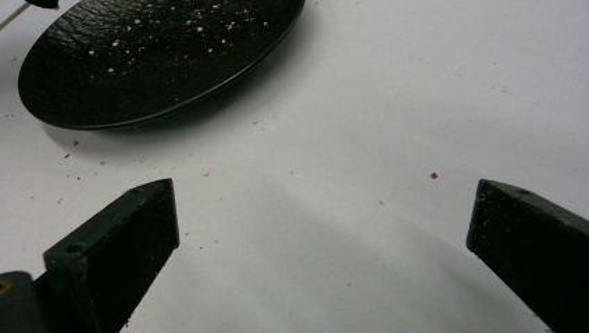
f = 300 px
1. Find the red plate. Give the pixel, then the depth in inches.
No red plate in view.
